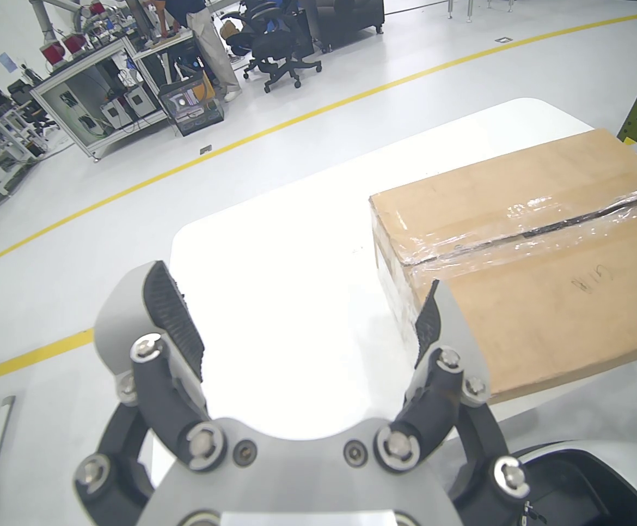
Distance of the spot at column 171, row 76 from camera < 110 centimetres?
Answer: no
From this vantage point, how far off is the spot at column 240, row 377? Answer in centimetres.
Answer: 38.9 centimetres
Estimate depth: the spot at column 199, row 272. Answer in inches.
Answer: 21.4 inches
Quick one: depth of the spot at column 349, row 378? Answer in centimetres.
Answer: 35.8 centimetres
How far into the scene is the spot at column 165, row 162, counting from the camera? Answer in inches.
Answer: 93.1 inches
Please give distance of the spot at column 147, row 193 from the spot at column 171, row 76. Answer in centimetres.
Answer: 128.6 centimetres
